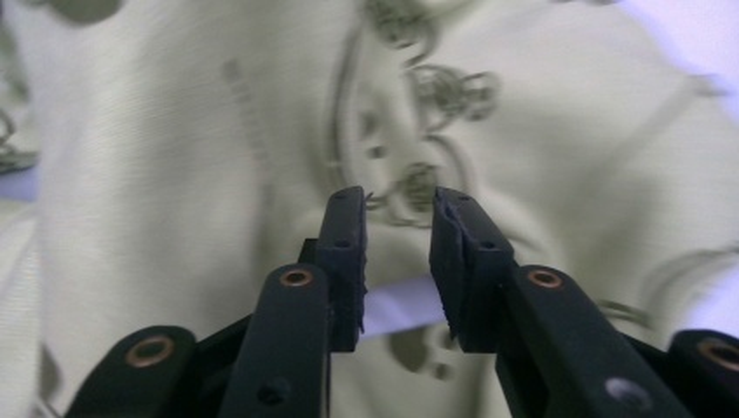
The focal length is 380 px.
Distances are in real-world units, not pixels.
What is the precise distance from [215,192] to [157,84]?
0.039m

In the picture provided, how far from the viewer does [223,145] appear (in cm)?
13.6

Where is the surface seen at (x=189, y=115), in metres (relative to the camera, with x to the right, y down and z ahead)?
(-0.061, -0.032, 0.128)

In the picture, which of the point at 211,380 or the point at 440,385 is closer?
the point at 211,380

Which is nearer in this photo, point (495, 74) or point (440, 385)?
point (440, 385)

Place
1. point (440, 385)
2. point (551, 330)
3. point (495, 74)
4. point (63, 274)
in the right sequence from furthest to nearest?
point (495, 74) → point (440, 385) → point (63, 274) → point (551, 330)

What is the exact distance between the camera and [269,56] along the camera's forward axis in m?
0.138

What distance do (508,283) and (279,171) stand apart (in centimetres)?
9.6

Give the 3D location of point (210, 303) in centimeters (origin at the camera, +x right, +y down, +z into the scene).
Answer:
(-5.3, 3.2, 12.7)

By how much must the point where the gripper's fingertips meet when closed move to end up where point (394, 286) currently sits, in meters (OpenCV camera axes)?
(0.001, 0.023, 0.029)

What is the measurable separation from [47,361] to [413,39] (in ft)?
0.541

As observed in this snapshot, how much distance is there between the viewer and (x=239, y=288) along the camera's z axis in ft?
0.435

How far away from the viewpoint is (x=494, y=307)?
3.13 inches

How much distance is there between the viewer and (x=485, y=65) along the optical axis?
16.0 centimetres

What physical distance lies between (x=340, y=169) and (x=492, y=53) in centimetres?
8.3

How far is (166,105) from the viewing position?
0.403ft

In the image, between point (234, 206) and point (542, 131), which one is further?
point (542, 131)

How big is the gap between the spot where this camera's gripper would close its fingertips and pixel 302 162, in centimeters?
5.3

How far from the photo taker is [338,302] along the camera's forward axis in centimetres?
7.8

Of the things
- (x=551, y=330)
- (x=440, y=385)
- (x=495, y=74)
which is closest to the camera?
(x=551, y=330)

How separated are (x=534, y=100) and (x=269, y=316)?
0.481 ft

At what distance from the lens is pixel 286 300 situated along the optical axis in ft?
0.223

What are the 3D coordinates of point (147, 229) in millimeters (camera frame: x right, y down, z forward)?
(-71, 7, 121)

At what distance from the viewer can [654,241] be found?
16.2 cm

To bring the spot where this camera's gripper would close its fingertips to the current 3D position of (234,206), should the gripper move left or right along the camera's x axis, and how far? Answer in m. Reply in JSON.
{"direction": "left", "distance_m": 0.058}

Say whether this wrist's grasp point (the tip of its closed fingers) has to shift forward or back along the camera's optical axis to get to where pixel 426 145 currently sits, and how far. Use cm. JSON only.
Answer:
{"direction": "forward", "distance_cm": 3.8}
